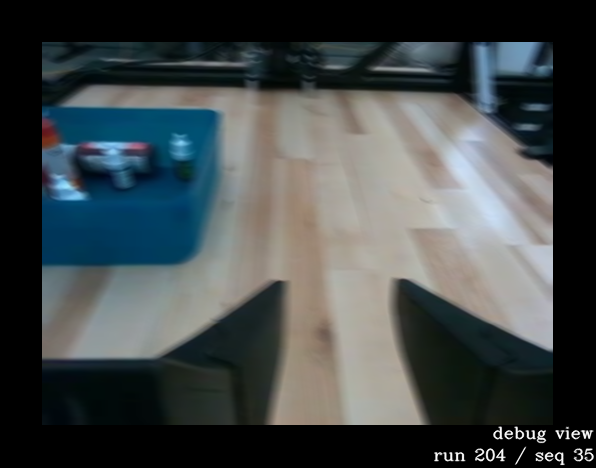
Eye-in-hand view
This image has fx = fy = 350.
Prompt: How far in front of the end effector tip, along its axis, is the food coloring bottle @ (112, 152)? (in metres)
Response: 0.259 m.

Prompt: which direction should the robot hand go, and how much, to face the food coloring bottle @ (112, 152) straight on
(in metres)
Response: 0.213 m to the left, 0.018 m up.

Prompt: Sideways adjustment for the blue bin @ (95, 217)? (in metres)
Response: 0.167 m to the left.

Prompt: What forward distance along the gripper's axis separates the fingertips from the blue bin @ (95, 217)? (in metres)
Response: 0.141 m.

